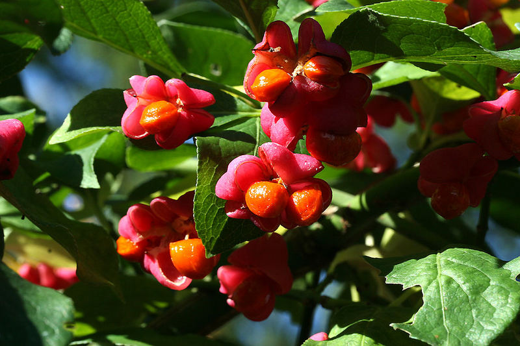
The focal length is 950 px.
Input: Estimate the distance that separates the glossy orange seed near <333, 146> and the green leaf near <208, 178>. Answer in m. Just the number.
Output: 0.021
